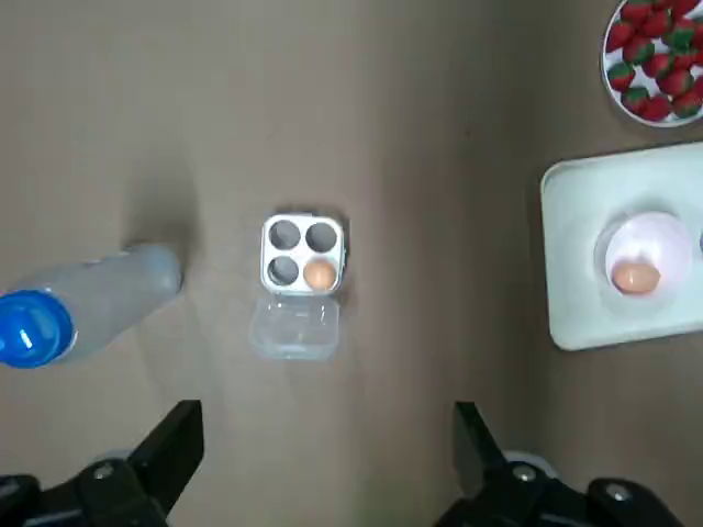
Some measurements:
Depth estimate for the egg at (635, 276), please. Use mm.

Roughly 570 mm.

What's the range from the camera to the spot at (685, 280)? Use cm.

Roughly 60.6 cm.

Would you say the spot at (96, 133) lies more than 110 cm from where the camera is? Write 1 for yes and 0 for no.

0

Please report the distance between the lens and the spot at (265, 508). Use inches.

Roughly 24.9 in.

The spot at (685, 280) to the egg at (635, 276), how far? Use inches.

Roughly 4.1 in.

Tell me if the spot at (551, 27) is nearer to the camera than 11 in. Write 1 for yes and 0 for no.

0

